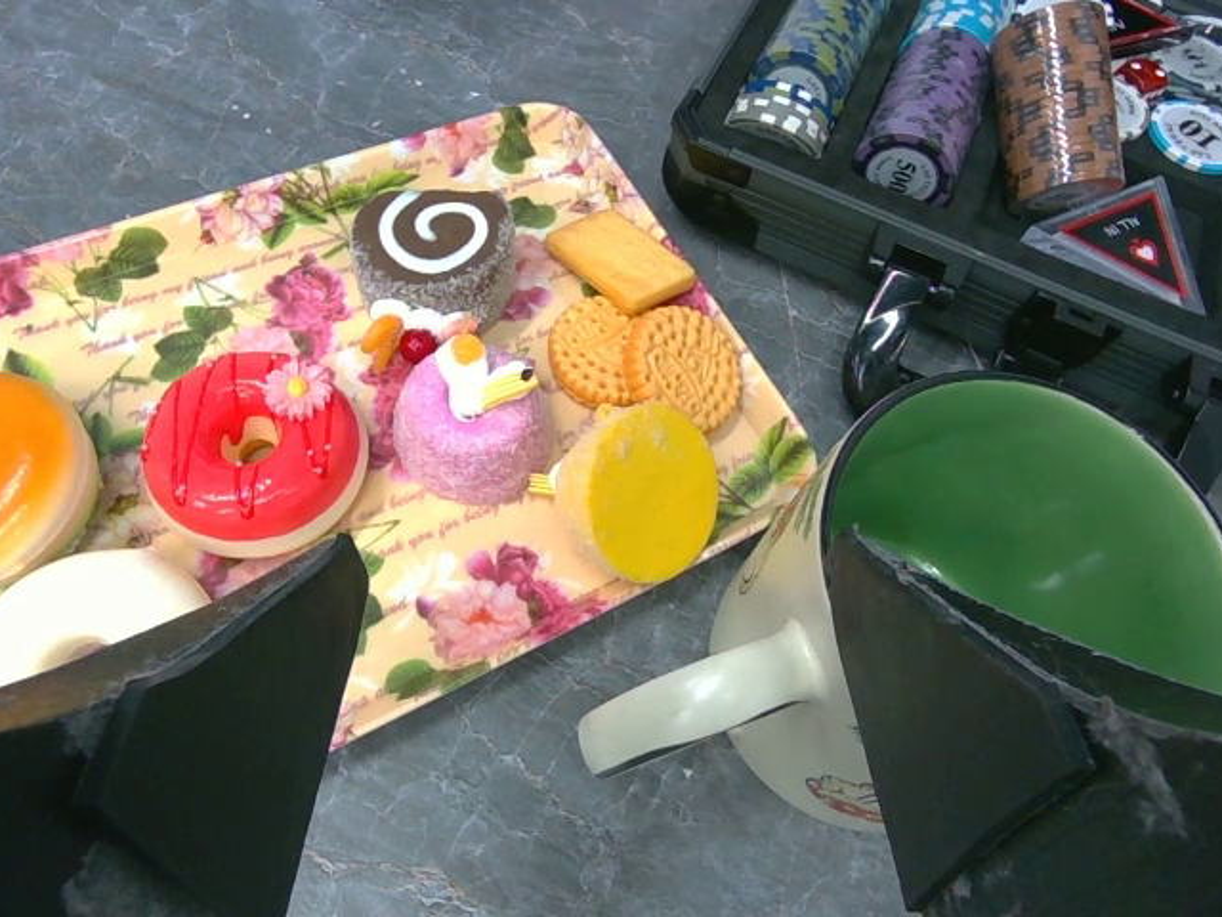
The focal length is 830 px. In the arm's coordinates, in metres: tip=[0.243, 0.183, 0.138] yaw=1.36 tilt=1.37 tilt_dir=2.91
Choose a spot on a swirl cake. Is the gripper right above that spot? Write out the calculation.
Swirl cake: pixel (436, 237)
Spot straight below the gripper: (551, 700)
Gap right in the image ≈ -0.048 m
Gap up in the image ≈ 0.150 m
Image right, in the arm's axes = (cos(yaw), sin(yaw)) = (cos(1.36), sin(1.36)) = (0.209, 0.978)
Image up, in the arm's axes = (-sin(yaw), cos(yaw)) = (-0.978, 0.209)
Move = gap right * image right + gap up * image up = -0.048 * (0.209, 0.978) + 0.150 * (-0.978, 0.209) = (-0.157, -0.016) m
Target = tip + move = (0.243, 0.183) + (-0.157, -0.016) = (0.086, 0.167) m
Length of the move = sqrt((-0.157)^2 + (-0.016)^2) = 0.158 m
Lined up (within 0.02 m)? 0.158 >= 0.02, so no
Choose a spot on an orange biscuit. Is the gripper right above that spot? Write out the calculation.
Orange biscuit: pixel (604, 247)
Spot straight below the gripper: (551, 700)
Gap right in the image ≈ 0.014 m
Gap up in the image ≈ 0.169 m
Image right, in the arm's axes = (cos(yaw), sin(yaw)) = (cos(1.36), sin(1.36)) = (0.209, 0.978)
Image up, in the arm's axes = (-sin(yaw), cos(yaw)) = (-0.978, 0.209)
Move = gap right * image right + gap up * image up = 0.014 * (0.209, 0.978) + 0.169 * (-0.978, 0.209) = (-0.162, 0.049) m
Target = tip + move = (0.243, 0.183) + (-0.162, 0.049) = (0.081, 0.232) m
Length of the move = sqrt((-0.162)^2 + 0.049^2) = 0.169 m
Lined up (within 0.02 m)? 0.169 >= 0.02, so no
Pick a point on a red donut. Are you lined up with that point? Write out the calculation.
Red donut: pixel (254, 447)
Spot straight below the gripper: (551, 700)
Gap right in the image ≈ -0.102 m
Gap up in the image ≈ 0.075 m
Image right, in the arm's axes = (cos(yaw), sin(yaw)) = (cos(1.36), sin(1.36)) = (0.209, 0.978)
Image up, in the arm's axes = (-sin(yaw), cos(yaw)) = (-0.978, 0.209)
Move = gap right * image right + gap up * image up = -0.102 * (0.209, 0.978) + 0.075 * (-0.978, 0.209) = (-0.095, -0.084) m
Target = tip + move = (0.243, 0.183) + (-0.095, -0.084) = (0.148, 0.099) m
Length of the move = sqrt((-0.095)^2 + (-0.084)^2) = 0.127 m
Lined up (within 0.02 m)? 0.127 >= 0.02, so no
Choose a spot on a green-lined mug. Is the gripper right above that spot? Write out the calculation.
Green-lined mug: pixel (986, 472)
Spot straight below the gripper: (551, 700)
Gap right in the image ≈ 0.117 m
Gap up in the image ≈ 0.051 m
Image right, in the arm's axes = (cos(yaw), sin(yaw)) = (cos(1.36), sin(1.36)) = (0.209, 0.978)
Image up, in the arm's axes = (-sin(yaw), cos(yaw)) = (-0.978, 0.209)
Move = gap right * image right + gap up * image up = 0.117 * (0.209, 0.978) + 0.051 * (-0.978, 0.209) = (-0.025, 0.125) m
Target = tip + move = (0.243, 0.183) + (-0.025, 0.125) = (0.218, 0.308) m
Length of the move = sqrt((-0.025)^2 + 0.125^2) = 0.127 m
Lined up (within 0.02 m)? 0.127 >= 0.02, so no
